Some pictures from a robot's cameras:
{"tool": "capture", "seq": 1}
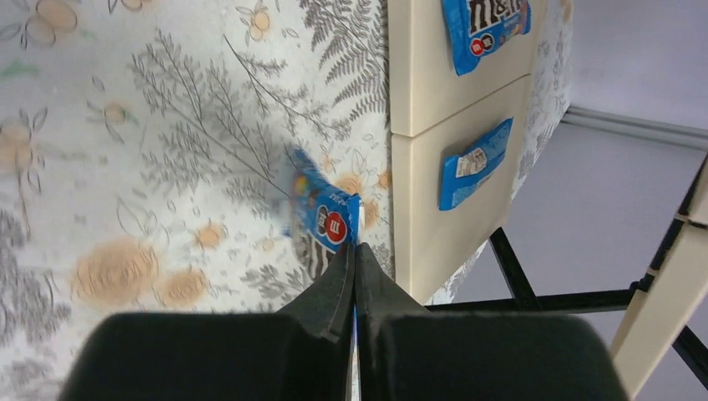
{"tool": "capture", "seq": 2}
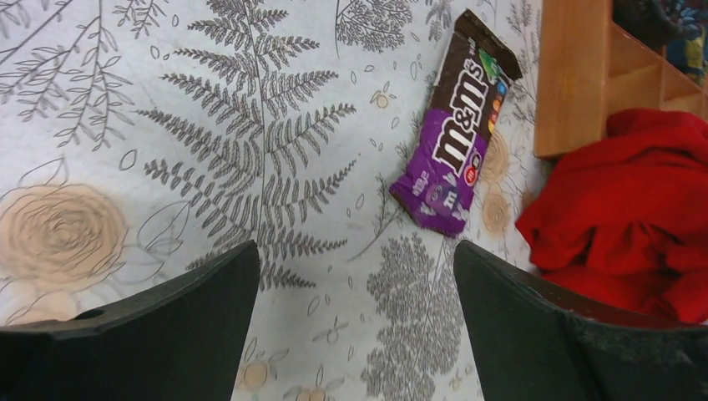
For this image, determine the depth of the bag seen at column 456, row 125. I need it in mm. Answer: It's about 206 mm away.
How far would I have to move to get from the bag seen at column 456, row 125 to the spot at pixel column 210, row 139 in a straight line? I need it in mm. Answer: Approximately 132 mm.
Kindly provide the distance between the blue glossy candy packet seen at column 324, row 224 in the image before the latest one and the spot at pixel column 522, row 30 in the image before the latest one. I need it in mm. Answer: That's roughly 305 mm.
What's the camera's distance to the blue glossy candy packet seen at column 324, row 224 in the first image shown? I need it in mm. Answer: Its depth is about 162 mm.
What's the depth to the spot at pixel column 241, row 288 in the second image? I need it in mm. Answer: 126 mm, roughly.
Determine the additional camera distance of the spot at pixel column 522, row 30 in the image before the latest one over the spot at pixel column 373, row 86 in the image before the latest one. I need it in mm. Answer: It's 54 mm farther away.
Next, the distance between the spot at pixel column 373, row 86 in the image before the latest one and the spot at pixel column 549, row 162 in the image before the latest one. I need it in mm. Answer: Around 575 mm.
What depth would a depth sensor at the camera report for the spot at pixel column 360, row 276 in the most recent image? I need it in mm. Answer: Maybe 197 mm.
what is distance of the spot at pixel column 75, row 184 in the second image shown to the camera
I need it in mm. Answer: 135 mm, roughly.
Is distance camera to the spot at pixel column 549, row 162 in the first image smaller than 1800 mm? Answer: yep
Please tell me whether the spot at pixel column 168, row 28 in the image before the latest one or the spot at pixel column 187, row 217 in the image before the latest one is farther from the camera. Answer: The spot at pixel column 187, row 217 in the image before the latest one is the farther one.
